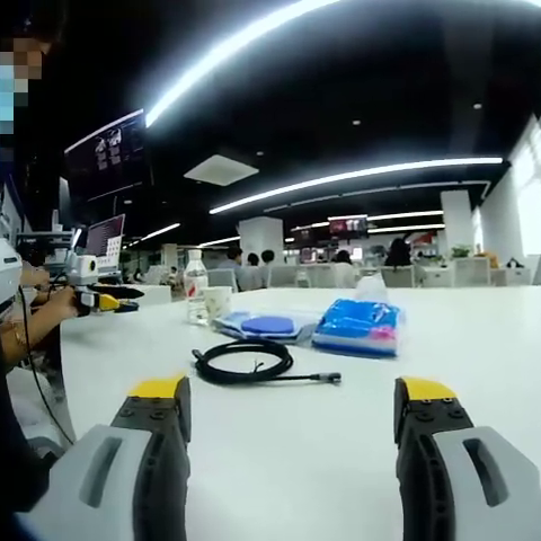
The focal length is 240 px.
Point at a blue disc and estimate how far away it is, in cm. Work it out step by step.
Pixel: (267, 324)
Opposite edges: (241, 324), (293, 324)
Apparent span = 293 - 241 = 52 px
Physical span ~ 10.4 cm
Depth = focal length * physical span / apparent span = 240 * 10.4 / 52 = 48.0 cm
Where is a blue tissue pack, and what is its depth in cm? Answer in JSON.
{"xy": [360, 327], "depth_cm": 34.1}
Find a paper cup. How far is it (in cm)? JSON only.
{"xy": [216, 295], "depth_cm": 55.4}
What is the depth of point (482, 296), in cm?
67.0
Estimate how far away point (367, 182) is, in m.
4.36
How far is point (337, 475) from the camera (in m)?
0.11
